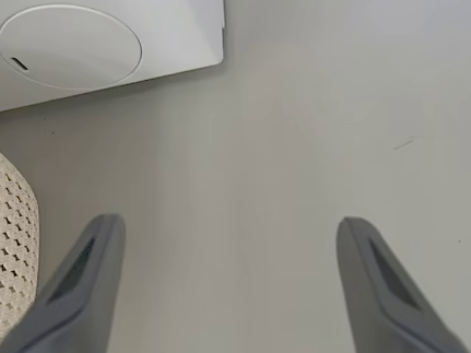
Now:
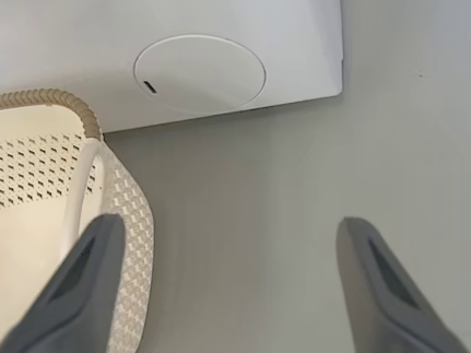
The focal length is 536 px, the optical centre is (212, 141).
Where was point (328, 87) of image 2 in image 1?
[208, 57]
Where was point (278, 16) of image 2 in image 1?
out of view
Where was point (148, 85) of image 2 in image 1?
[16, 61]
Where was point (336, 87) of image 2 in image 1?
[216, 57]
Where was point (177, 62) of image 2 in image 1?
[43, 36]
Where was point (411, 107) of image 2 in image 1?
[293, 73]
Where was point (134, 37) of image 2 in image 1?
out of view
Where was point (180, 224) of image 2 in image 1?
[65, 208]
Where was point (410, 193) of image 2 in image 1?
[293, 161]
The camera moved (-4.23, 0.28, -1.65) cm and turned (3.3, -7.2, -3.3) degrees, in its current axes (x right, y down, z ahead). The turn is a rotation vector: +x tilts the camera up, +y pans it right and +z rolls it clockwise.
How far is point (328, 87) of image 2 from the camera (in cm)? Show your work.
Match in image 1: (208, 57)
Lens distortion: small
Corrected for the turn = (208, 57) rotated by (-3.3, 7.2, 3.3) degrees = (279, 90)
Parallax in x = 279 - 328 = -49 px
Pixels from centre = 279 - 212 = 67 px
Depth = (focal length · move right - pixels from centre · move ahead) / parallax = (536 · (-4.23) - 67 · (-1.65)) / (-49) = (-2267.28 - (-110.55)) / (-49) = -2156.73 / (-49) = 44.0 cm
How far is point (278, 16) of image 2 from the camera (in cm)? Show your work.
Match in image 1: out of view, so can't triangulate
Depth by eye ≈ 37.4 cm
